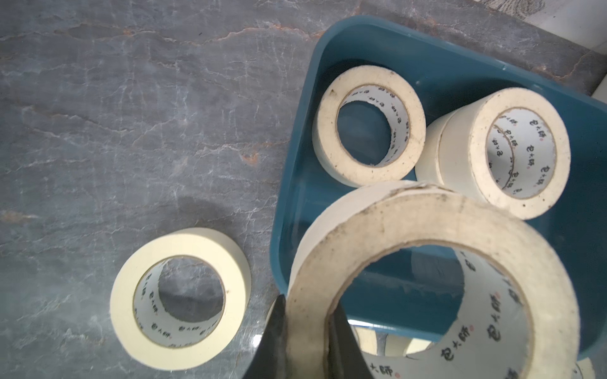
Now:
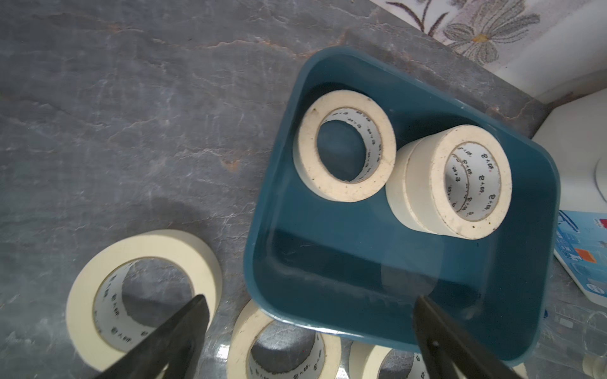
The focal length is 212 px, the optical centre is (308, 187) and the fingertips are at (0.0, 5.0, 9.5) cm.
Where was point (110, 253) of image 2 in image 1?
[143, 253]
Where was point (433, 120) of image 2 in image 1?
[469, 88]
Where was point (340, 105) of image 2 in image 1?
[360, 83]
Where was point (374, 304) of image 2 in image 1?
[409, 295]
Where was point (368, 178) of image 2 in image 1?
[396, 160]
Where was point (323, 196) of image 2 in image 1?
[347, 183]
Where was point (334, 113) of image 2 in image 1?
[353, 92]
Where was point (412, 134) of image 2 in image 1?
[444, 106]
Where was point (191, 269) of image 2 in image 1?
[220, 265]
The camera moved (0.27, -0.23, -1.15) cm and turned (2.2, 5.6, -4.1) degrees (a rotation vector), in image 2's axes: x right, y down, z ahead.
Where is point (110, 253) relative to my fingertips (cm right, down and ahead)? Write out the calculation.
Match in image 1: (143, 253)
Lens distortion: small, but non-square pixels can throw off triangulation
Depth ≈ 18.4 cm
Right of the camera ≈ -17.3 cm
Down from the camera ≈ 5.4 cm
Offset = (right, down, depth) - fingertips = (-17.3, 5.4, 18.4) - (0.0, 5.0, 9.5) = (-17.3, 0.4, 8.9) cm
Is that point where the fingertips would close? no
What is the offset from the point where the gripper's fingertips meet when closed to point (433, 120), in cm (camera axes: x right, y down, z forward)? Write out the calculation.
Match in image 1: (469, 88)
Lens distortion: small
Without the rotation = (469, 88) rotated by (-2.2, -5.6, 4.1) degrees = (442, 114)
Disparity in x = 442 - 433 = 9 px, too small to triangulate
Depth ≈ 26.1 cm
Right of the camera ≈ 15.4 cm
Down from the camera ≈ -7.7 cm
Offset = (right, down, depth) - fingertips = (15.4, -7.7, 26.1) - (0.0, 5.0, 9.5) = (15.4, -12.7, 16.6) cm
Is that point where the fingertips would close? no
